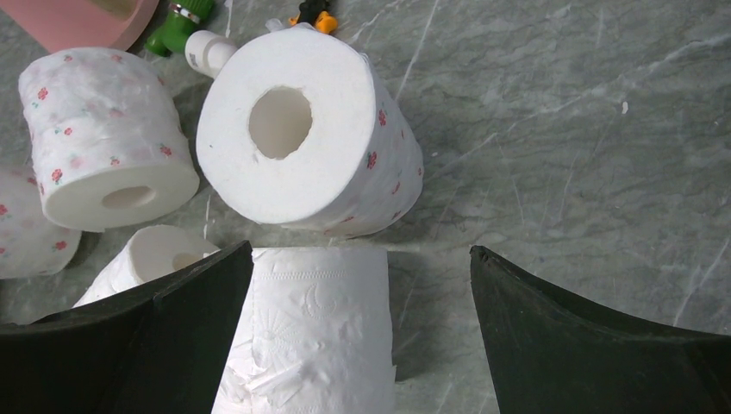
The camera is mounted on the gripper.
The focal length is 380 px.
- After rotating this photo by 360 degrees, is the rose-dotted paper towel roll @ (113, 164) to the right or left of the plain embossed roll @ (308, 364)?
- Left
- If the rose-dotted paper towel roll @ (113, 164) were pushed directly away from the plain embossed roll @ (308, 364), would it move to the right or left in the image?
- Left
